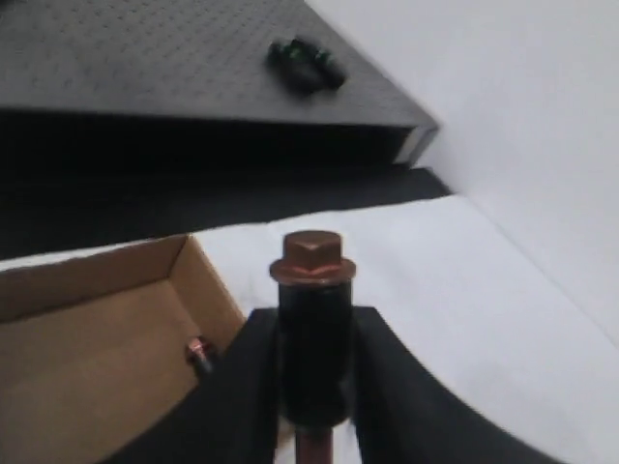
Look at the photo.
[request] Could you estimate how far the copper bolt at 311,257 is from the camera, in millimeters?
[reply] Roughly 101 millimeters
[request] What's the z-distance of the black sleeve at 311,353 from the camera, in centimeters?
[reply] Roughly 10.1 centimeters
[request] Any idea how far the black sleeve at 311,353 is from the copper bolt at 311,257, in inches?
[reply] Roughly 0.8 inches
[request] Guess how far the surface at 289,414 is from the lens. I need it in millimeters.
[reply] Roughly 106 millimeters
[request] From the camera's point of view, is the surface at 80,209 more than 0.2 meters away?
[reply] Yep
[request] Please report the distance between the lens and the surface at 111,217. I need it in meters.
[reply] Roughly 0.440 meters
